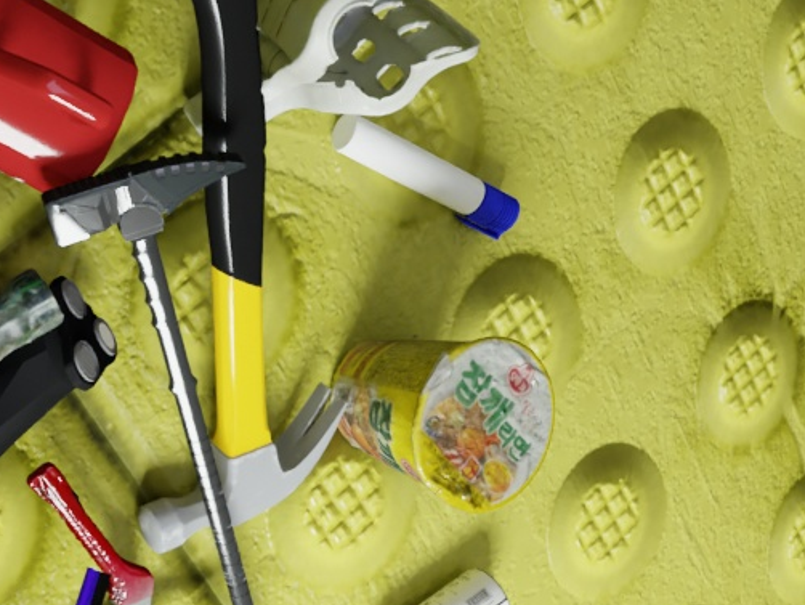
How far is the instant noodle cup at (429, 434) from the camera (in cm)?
84.7
